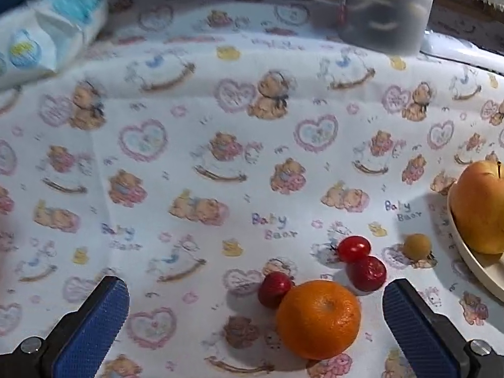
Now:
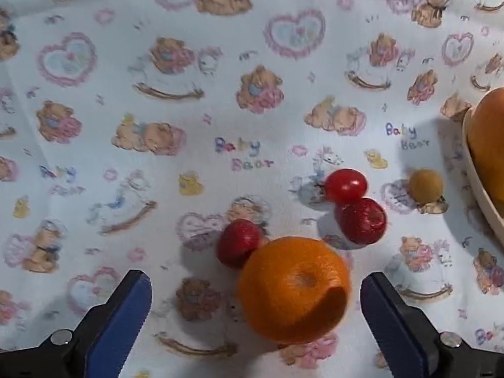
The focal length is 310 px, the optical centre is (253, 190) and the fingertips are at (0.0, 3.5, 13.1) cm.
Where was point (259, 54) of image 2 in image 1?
[289, 149]
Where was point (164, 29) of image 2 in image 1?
[222, 126]
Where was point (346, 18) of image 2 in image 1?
[353, 120]
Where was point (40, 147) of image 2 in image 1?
[106, 207]
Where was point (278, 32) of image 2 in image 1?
[304, 132]
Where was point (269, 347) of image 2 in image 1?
[299, 365]
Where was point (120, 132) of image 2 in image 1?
[176, 203]
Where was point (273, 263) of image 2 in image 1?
[304, 294]
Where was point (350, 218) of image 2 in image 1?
[357, 272]
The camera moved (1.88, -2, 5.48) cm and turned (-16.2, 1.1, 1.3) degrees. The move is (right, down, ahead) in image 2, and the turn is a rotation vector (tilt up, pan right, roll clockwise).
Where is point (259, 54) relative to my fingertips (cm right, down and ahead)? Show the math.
Same point in image 1: (289, 149)
Lens distortion: small
Corrected for the turn = (289, 149) rotated by (16.2, -1.1, -1.3) degrees = (284, 53)
Shift in x = 284 - 259 = 25 px
Pixels from centre = 284 - 253 = 31 px
Depth = (focal length * move right - pixels from centre * move ahead) / shift = (310 * 1.88 - 31 * 5.48) / 25 = (582.8 - 169.88) / 25 = 412.92 / 25 = 16.5 cm
Right of the camera ≈ 0.3 cm
Down from the camera ≈ -7.8 cm
From the fingertips = (right, down, depth) - fingertips = (0.3, -7.8, 16.5) - (0.0, 3.5, 13.1) = (0.3, -11.3, 3.4) cm
If I closed now, would that point be between the fingertips? no
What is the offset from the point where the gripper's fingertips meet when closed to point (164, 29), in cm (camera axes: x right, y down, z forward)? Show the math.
Same point in image 1: (222, 126)
Lens distortion: too large to triangulate
Depth ≈ 14.3 cm
Right of the camera ≈ -4.7 cm
Down from the camera ≈ -8.5 cm
From the fingertips = (right, down, depth) - fingertips = (-4.7, -8.5, 14.3) - (0.0, 3.5, 13.1) = (-4.7, -12.0, 1.2) cm
If I closed now, would that point be between the fingertips? no
